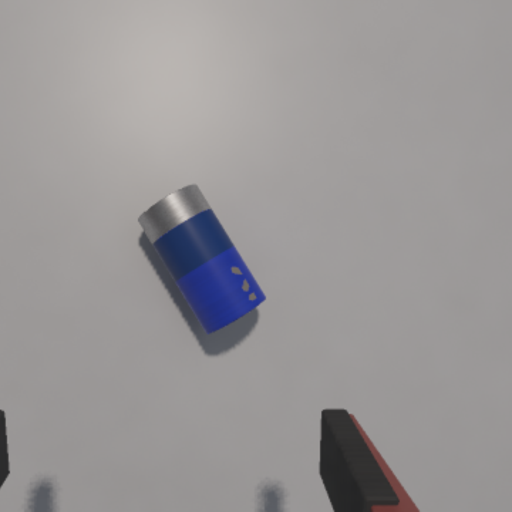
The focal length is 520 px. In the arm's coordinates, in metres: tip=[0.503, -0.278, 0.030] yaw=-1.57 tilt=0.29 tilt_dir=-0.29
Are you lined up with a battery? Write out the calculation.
Battery: pixel (201, 258)
Going straight down, the gripper lands at: (161, 391)
Offset right in the picture: about 0.014 m
Offset up in the picture: about 0.049 m
Picture right, in the arm's axes = (cos(yaw), sin(yaw)) = (cos(-1.57), sin(-1.57)) = (0.001, -1.000)
Picture up, in the arm's axes = (-sin(yaw), cos(yaw)) = (1.000, 0.001)
Move = offset right * picture right + offset up * picture up = 0.014 * (0.001, -1.000) + 0.049 * (1.000, 0.001) = (0.049, -0.014) m
New position = tip + move = (0.503, -0.278) + (0.049, -0.014) = (0.552, -0.292) m
Distance to move = sqrt(0.049^2 + (-0.014)^2) = 0.051 m
Lined up (within 0.02 m)? 0.051 >= 0.02, so no
